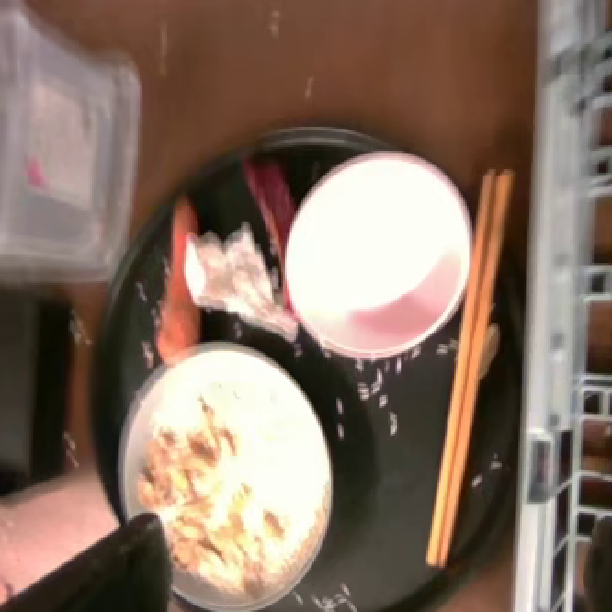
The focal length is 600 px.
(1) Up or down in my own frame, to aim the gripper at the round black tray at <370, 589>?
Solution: down
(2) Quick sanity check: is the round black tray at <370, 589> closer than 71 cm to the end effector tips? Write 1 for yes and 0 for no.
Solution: 1
